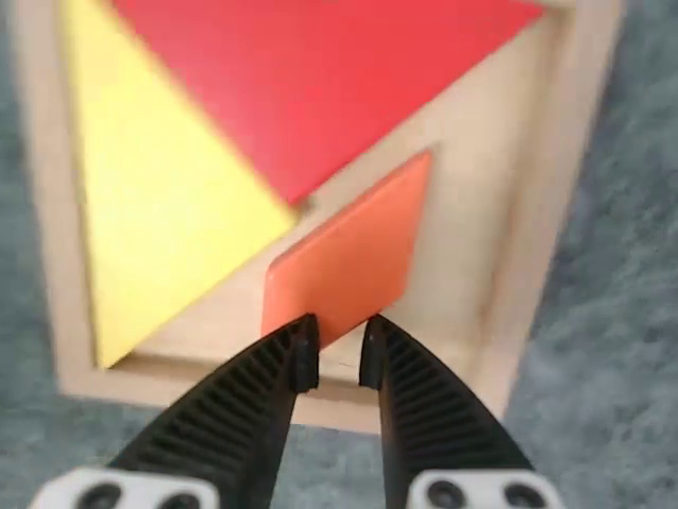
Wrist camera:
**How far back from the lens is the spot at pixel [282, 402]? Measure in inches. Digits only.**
4.0

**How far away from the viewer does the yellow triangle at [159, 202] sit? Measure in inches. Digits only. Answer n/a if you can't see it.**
4.5

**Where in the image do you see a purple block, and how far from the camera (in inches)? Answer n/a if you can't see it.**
n/a

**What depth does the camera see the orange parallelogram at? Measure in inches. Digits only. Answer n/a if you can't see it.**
4.6

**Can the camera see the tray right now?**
yep

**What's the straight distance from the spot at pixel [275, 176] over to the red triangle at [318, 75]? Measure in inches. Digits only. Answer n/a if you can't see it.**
0.9

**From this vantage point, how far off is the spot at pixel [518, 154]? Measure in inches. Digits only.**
4.5

